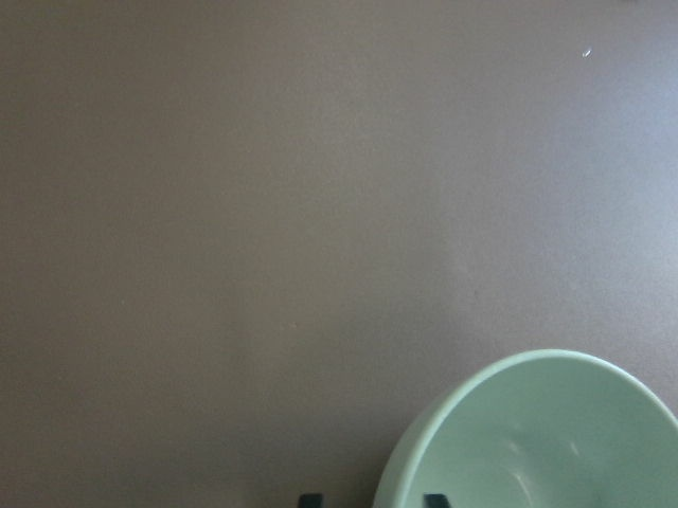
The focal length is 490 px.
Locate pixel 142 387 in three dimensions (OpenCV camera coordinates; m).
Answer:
(-0.075, 0.050, 0.187)

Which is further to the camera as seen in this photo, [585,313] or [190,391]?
[585,313]

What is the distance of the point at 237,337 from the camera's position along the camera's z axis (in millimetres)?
202

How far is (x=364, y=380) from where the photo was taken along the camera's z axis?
0.694 ft

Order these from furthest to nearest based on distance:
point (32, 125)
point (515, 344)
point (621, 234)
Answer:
1. point (621, 234)
2. point (515, 344)
3. point (32, 125)

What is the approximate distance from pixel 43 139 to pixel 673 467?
278 mm

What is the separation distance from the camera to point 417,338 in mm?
225

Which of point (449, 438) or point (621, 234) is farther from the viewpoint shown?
point (621, 234)

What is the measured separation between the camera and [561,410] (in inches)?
7.54

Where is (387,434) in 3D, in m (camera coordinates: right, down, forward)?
(0.020, 0.075, 0.207)

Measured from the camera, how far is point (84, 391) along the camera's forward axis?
18.1 cm

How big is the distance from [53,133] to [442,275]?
7.20 inches

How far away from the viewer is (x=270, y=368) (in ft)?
0.66

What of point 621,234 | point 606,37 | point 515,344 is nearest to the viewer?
point 515,344

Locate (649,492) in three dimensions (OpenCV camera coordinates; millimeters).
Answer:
(119, 90, 187)

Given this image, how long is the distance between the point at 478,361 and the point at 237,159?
0.14 meters

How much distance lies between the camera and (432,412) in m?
0.18

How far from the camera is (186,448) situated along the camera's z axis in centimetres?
18.5

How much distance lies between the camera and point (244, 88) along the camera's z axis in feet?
0.78

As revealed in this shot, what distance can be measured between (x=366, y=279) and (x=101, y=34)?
0.17 meters

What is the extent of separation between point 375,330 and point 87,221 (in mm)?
129

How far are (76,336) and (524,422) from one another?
0.18 meters
